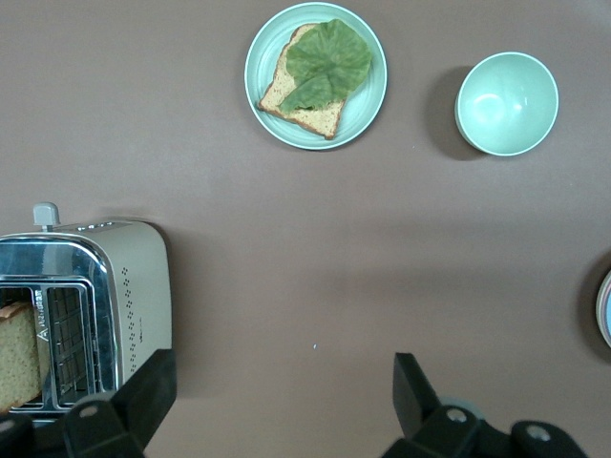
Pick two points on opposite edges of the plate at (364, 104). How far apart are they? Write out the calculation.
True span ~ 19.9 cm
Opposite edges: (244, 75), (387, 75)
Span in pixels = 387 - 244 = 143 px
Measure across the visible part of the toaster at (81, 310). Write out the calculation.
True span ~ 17.1 cm
Opposite edges: (34, 314), (170, 303)
Span in pixels = sqrt((170 - 34)**2 + (314 - 303)**2) = 136 px
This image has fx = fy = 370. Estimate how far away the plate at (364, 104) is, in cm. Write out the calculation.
Depth = focal length * true span / span in pixels = 370 * 19.9 / 143 = 51.5 cm
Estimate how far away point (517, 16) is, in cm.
52.5
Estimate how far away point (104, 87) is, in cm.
53.6
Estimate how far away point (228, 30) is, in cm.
52.7
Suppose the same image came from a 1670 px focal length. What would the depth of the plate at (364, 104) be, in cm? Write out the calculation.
Depth = focal length * true span / span in pixels = 1670 * 19.9 / 143 = 232.4 cm
